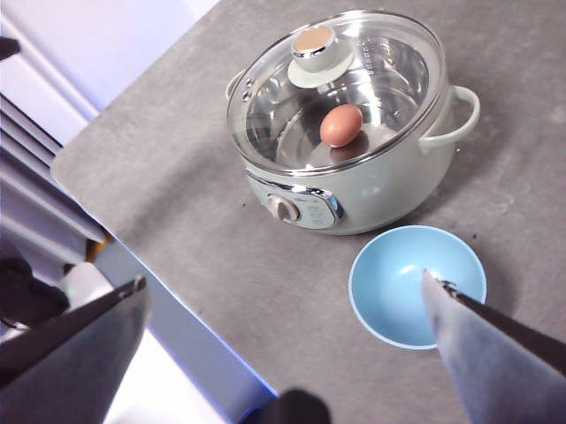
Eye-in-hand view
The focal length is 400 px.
Q: Right or left: which direction should I push the lid to close its gap with the photo's centre line? Format: JSON
A: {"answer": "left"}
Q: Should a hand pushing the lid toward the gripper rest on its right side, camera's view? Format: JSON
A: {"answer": "yes"}
